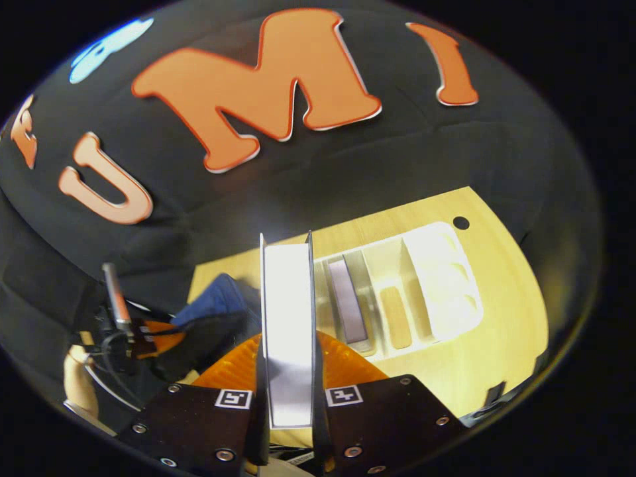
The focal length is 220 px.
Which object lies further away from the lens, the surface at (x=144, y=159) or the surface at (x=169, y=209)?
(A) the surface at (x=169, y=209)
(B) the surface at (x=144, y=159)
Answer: (A)
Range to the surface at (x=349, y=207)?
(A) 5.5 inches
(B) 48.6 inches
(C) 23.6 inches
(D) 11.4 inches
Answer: (C)
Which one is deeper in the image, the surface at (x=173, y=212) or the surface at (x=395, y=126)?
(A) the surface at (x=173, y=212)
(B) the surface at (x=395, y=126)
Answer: (A)
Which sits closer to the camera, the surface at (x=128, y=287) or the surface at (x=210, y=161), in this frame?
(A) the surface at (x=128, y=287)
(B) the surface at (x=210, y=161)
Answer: (B)
